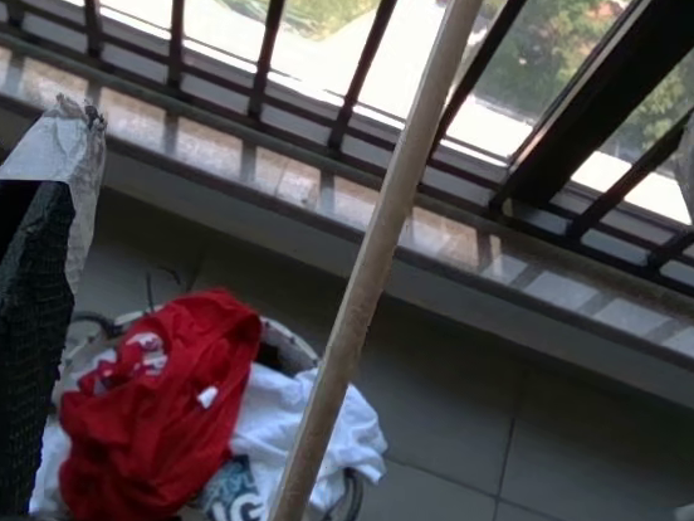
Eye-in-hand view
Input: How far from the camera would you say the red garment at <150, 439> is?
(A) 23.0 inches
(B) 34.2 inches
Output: (B) 34.2 inches
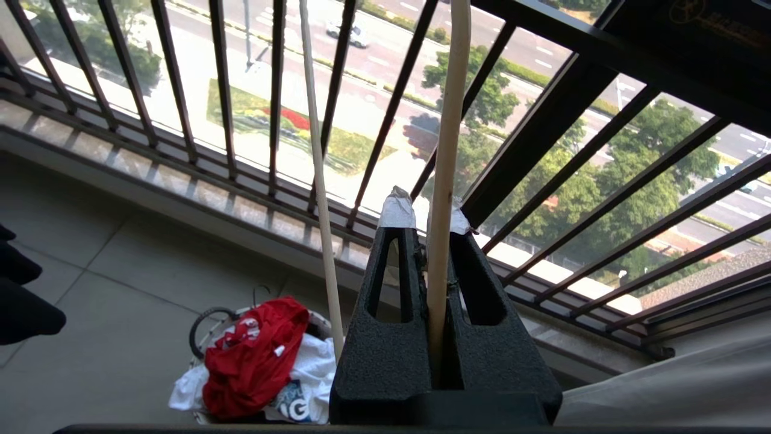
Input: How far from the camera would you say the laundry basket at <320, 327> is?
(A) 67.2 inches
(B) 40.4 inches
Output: (B) 40.4 inches
